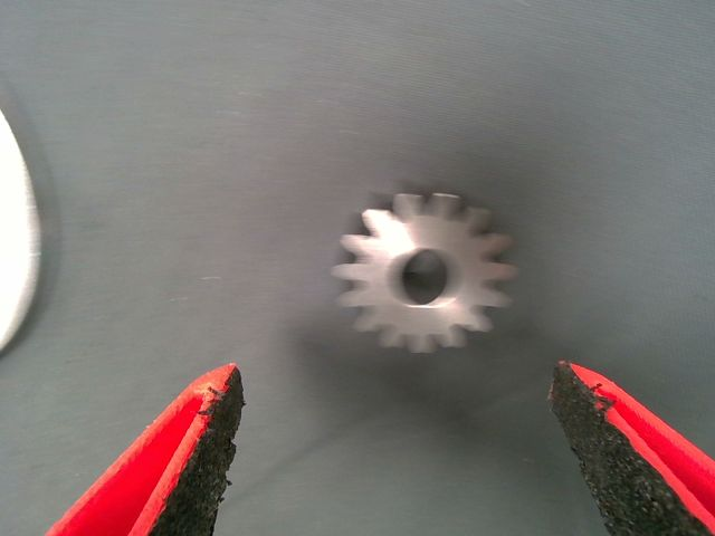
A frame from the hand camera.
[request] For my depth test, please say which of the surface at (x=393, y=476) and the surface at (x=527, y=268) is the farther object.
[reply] The surface at (x=393, y=476) is further.
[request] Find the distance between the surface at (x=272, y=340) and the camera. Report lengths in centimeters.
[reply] Around 13.9 cm.
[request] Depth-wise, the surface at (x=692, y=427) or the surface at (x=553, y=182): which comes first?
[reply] The nearer one is the surface at (x=553, y=182).
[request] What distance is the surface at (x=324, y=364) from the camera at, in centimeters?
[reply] About 14.2 cm from the camera.
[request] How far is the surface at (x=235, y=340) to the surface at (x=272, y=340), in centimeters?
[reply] My estimate is 1.2 cm.
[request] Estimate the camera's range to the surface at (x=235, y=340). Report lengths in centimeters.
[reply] Somewhere near 14.0 cm.
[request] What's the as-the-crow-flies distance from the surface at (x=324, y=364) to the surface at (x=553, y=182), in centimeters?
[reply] I'd say 8.9 cm.
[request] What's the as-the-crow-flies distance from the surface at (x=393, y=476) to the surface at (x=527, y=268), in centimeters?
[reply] It's about 8.9 cm.
